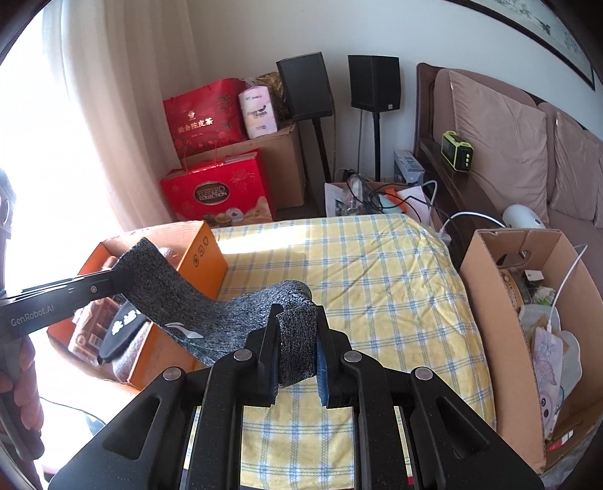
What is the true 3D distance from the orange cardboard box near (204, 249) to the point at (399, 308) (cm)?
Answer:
26.9 centimeters.
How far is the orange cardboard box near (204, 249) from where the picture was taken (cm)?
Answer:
29.7 centimeters.
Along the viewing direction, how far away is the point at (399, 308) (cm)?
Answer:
26.9 centimeters.
